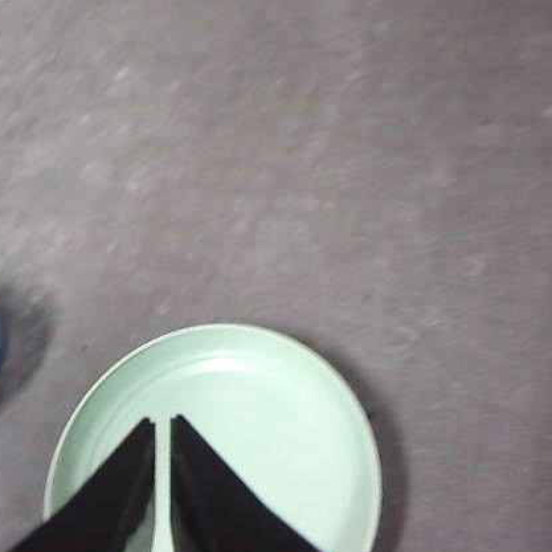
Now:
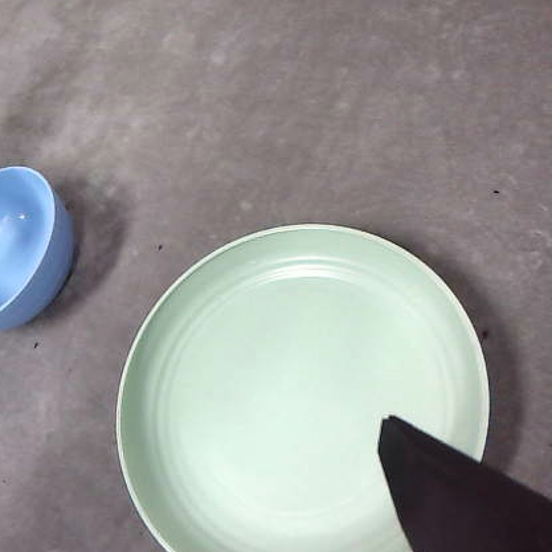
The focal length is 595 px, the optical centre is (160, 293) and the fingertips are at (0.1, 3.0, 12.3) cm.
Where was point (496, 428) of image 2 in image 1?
[388, 497]
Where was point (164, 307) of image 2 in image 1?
[90, 402]
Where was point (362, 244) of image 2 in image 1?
[265, 341]
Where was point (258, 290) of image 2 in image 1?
[179, 382]
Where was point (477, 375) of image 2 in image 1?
[368, 451]
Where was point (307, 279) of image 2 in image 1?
[221, 372]
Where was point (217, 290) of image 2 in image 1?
[140, 384]
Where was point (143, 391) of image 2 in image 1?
[70, 484]
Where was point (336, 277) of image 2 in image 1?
[247, 370]
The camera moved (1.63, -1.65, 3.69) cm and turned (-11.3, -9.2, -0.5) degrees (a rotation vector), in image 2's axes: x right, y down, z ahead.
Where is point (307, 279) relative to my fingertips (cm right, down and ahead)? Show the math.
Same point in image 1: (221, 372)
Lens distortion: small
With the camera's turn undone = (221, 372) rotated by (11.3, 9.2, 0.5) degrees = (319, 255)
Disparity in y = 255 - 279 = -24 px
Pixels from centre = 255 - 293 = -38 px
Depth = (focal length × move down - pixels from centre × move ahead) / disparity = (595 × (-1.65) - (-38) × 3.69) / (-24) = (-981.75 - (-140.22)) / (-24) = -841.53 / (-24) = 35.1 cm
Right of the camera = (x - centre x) × depth / focal length = (307 - 160) × 35.1 / 595 = 8.7 cm
Down from the camera = (y - centre y) × depth / focal length = (279 - 293) × 35.1 / 595 = -0.8 cm
From the fingertips = (right, down, depth) - fingertips = (8.7, -0.8, 35.1) - (0.1, 3.0, 12.3) = (8.6, -3.8, 22.8) cm
Would the fingertips close on that exact spot? no
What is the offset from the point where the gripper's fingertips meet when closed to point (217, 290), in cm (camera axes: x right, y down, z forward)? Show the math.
Same point in image 1: (140, 384)
Lens distortion: small
With the camera's turn undone = (140, 384) rotated by (11.3, 9.2, 0.5) degrees = (236, 266)
Disparity in y = 266 - 290 = -24 px
Pixels from centre = 266 - 293 = -27 px
Depth = (focal length × move down - pixels from centre × move ahead) / disparity = (595 × (-1.65) - (-27) × 3.69) / (-24) = (-981.75 - (-99.63)) / (-24) = -882.12 / (-24) = 36.8 cm
Right of the camera = (x - centre x) × depth / focal length = (217 - 160) × 36.8 / 595 = 3.5 cm
Down from the camera = (y - centre y) × depth / focal length = (290 - 293) × 36.8 / 595 = -0.2 cm
From the fingertips = (right, down, depth) - fingertips = (3.5, -0.2, 36.8) - (0.1, 3.0, 12.3) = (3.4, -3.2, 24.5) cm
Would the fingertips close on that exact spot? no
